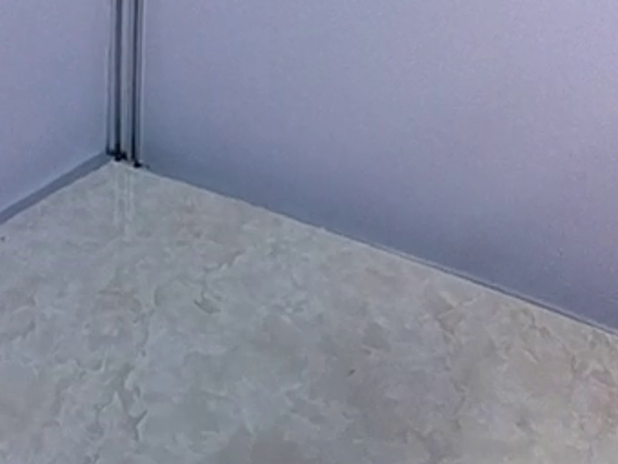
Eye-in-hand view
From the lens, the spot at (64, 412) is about 16 in away.
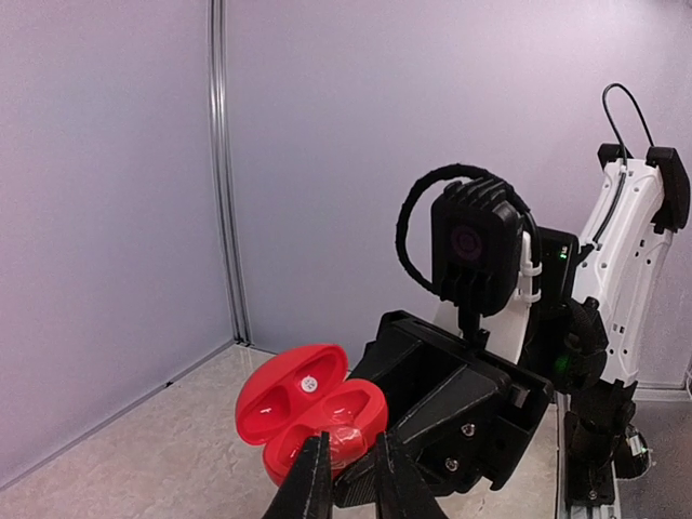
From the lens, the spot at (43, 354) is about 19 in away.
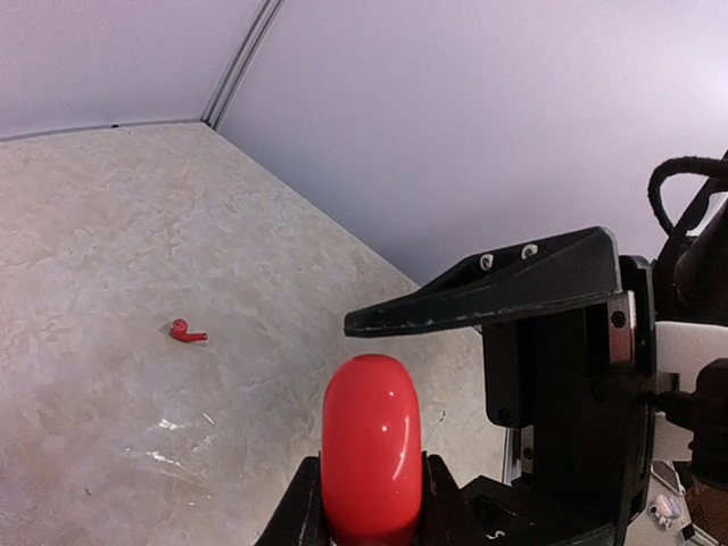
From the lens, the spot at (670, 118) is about 20 in away.
